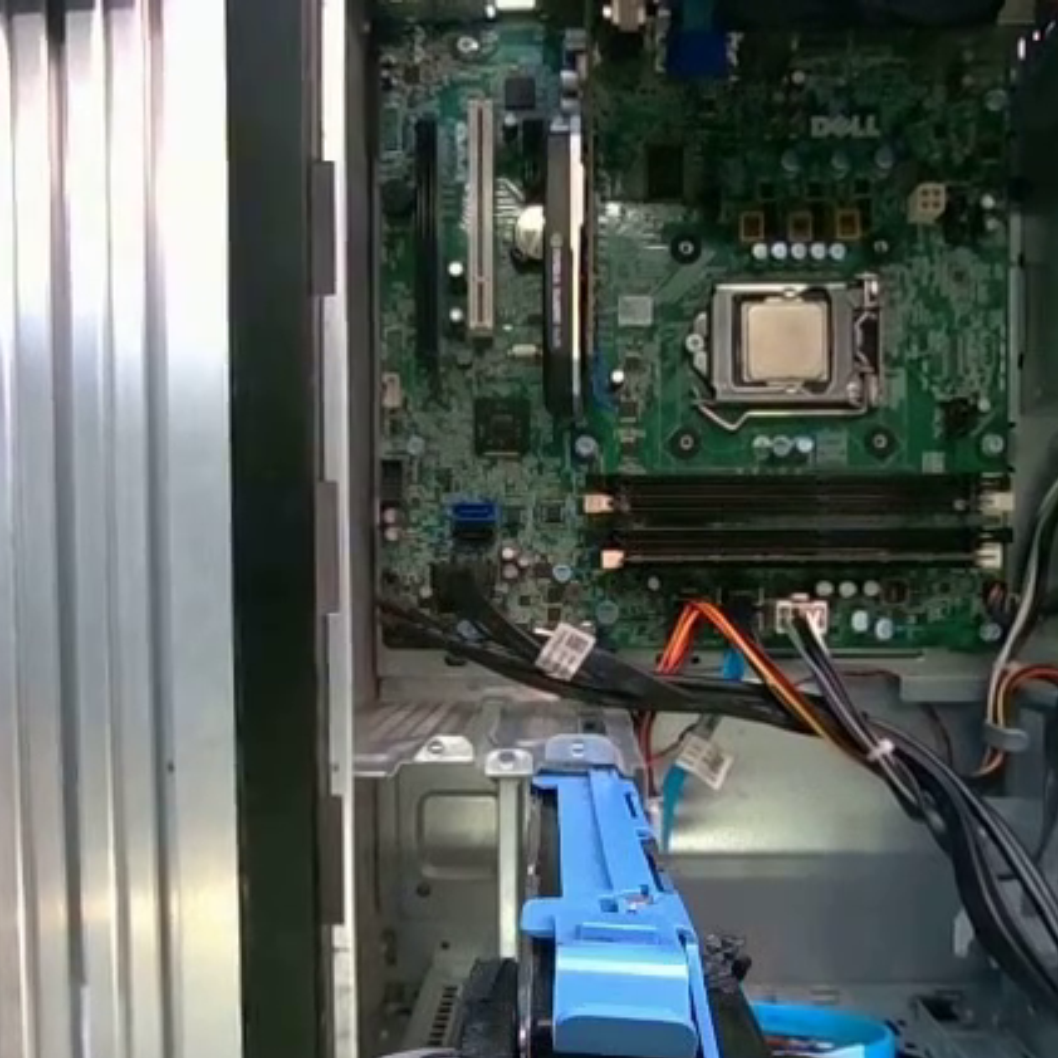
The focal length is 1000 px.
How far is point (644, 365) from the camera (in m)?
0.383
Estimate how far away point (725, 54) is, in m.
0.374
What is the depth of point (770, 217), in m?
0.379
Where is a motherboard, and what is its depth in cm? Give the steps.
Location: (697, 290)
Opposite edges: (381, 325), (1009, 331)
Size in pixels = sqrt((1009 - 381)**2 + (331 - 325)**2) = 628 px
Physical size ~ 24.2 cm
Distance from the camera = focal length * physical size / size in pixels = 1000 * 24.2 / 628 = 38.5 cm
